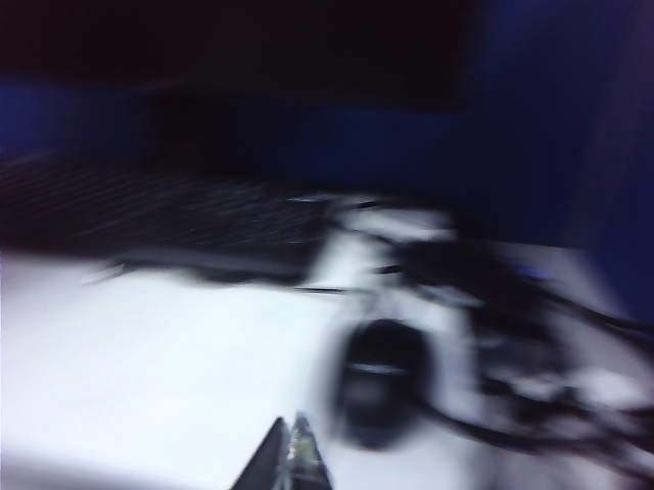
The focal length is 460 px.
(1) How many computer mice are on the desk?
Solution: There is one computer mouse on the desk.
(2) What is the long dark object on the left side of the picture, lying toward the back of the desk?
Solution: It is a black keyboard.
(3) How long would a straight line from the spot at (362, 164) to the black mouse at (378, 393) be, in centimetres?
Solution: About 41.9 centimetres.
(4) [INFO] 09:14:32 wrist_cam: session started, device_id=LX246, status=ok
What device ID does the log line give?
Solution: LX246
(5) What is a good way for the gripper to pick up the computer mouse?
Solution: Grip gently by its sides
